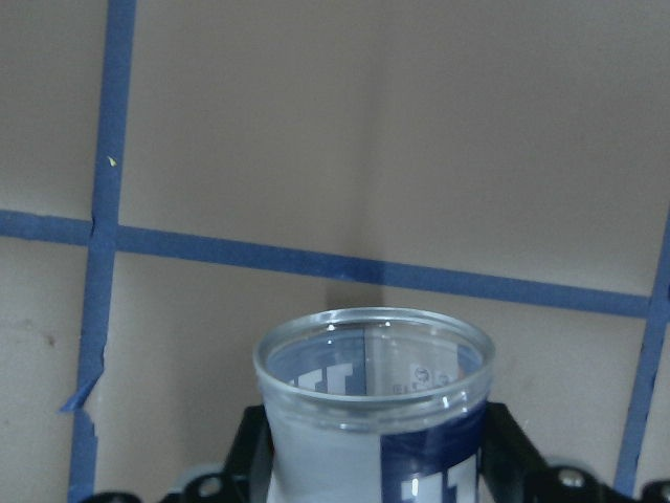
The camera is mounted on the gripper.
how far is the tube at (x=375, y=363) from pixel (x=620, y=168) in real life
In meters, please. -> Around 0.131 meters
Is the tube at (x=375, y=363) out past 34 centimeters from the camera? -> No
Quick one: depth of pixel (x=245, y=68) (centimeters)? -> Around 18.5 centimeters
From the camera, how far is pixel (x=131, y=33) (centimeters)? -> Around 17.9 centimeters
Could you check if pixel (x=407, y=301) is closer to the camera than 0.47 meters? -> Yes
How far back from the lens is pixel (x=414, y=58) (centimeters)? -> Around 19.0 centimeters
